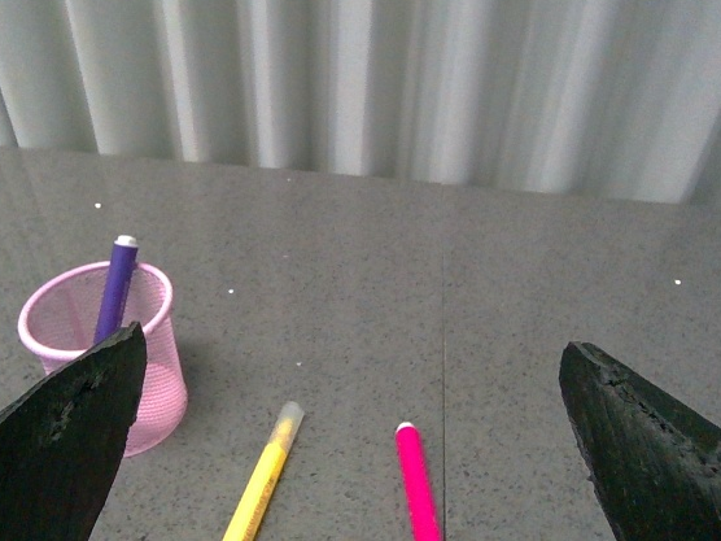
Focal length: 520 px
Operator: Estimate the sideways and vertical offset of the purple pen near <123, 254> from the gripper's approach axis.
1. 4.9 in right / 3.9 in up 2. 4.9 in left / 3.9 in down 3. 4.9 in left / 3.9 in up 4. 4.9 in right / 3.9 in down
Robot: 2. 4.9 in left / 3.9 in down
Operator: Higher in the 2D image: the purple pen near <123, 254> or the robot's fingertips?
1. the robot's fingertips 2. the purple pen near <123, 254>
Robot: 2. the purple pen near <123, 254>
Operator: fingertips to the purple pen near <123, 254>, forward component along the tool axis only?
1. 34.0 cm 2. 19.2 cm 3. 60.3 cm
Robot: 2. 19.2 cm
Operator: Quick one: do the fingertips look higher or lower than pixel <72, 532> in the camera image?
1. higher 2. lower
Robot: 1. higher
